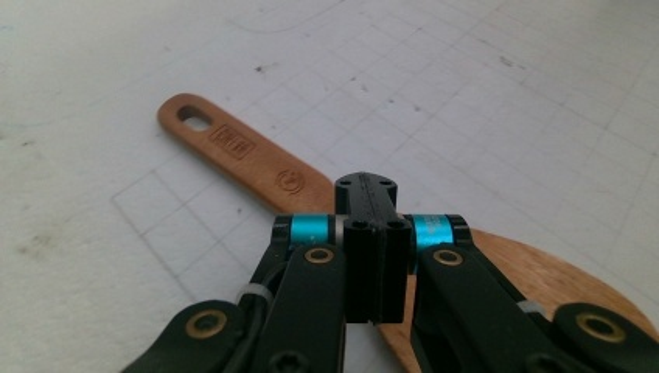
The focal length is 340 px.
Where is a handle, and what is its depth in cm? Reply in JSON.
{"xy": [285, 182], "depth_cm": 14.1}
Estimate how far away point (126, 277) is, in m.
0.12
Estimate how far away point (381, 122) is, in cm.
17.2
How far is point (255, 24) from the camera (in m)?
0.21
